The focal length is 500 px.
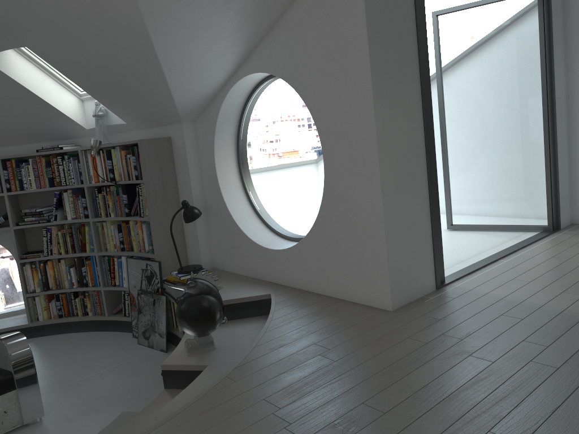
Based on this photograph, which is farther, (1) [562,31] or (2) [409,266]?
(1) [562,31]

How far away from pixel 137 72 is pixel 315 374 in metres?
2.73

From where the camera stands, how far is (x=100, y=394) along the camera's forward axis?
413cm

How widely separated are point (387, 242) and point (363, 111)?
0.88 meters

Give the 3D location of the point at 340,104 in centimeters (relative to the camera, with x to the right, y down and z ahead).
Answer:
(34, -66, 340)

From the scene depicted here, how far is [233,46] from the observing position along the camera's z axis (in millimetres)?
3840

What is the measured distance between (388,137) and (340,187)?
50cm

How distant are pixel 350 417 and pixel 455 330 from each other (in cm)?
106

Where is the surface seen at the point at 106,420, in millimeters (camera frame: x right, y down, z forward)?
(-1361, 1619, 3717)

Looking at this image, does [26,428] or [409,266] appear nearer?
[409,266]

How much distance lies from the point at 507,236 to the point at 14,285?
2885cm

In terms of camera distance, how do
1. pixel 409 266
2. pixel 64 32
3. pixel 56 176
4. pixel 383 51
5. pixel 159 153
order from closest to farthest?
1. pixel 383 51
2. pixel 409 266
3. pixel 64 32
4. pixel 159 153
5. pixel 56 176

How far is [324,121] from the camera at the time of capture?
3540 mm

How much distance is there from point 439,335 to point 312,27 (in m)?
2.18

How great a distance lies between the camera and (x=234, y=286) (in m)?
4.34

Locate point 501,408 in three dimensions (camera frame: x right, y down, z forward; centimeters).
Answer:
(90, 87, 212)

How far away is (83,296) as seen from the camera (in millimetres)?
5666

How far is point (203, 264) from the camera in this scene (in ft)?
16.4

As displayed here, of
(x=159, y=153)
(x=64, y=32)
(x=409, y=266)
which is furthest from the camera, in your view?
(x=159, y=153)

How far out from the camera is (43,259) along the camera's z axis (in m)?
5.56

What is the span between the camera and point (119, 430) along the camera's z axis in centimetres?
292

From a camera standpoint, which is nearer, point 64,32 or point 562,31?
point 64,32

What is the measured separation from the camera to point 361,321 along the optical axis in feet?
10.7
